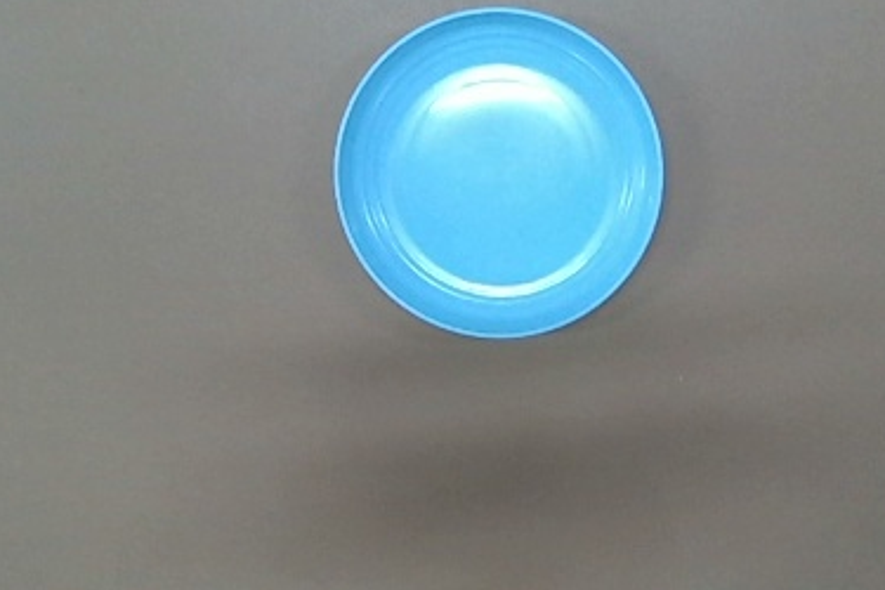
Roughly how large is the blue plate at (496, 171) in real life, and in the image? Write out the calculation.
Actual size ≈ 19.6 cm
Edges: (499, 10), (499, 336)
Size in pixels = 336 - 10 = 326 px
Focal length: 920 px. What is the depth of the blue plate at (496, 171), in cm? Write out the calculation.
Depth = focal length * actual size / size in pixels = 920 * 19.6 / 326 = 55.3 cm
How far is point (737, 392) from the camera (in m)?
0.60
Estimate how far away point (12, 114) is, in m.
0.57
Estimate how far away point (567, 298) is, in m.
0.57
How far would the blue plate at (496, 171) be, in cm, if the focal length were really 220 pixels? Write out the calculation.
Depth = focal length * actual size / size in pixels = 220 * 19.6 / 326 = 13.2 cm
